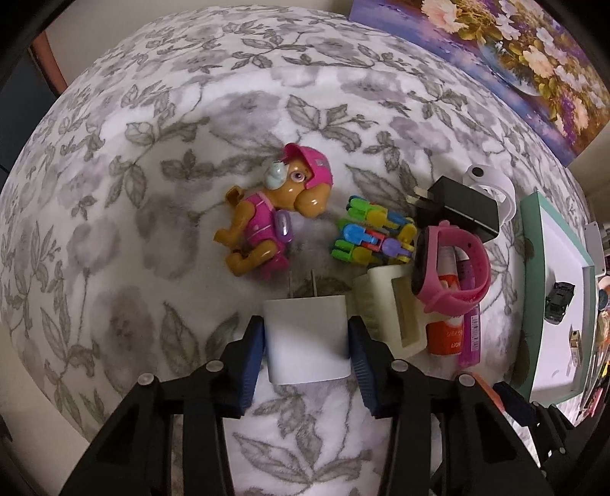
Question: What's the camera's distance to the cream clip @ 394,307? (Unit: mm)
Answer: 110

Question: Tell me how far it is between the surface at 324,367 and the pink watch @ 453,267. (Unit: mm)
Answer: 106

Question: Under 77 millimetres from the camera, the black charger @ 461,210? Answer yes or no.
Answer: no

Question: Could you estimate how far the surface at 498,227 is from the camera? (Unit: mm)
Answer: 118

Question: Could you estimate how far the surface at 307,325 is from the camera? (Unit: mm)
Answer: 106

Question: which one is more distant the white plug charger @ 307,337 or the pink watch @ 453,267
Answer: pink watch

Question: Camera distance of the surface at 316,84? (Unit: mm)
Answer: 176

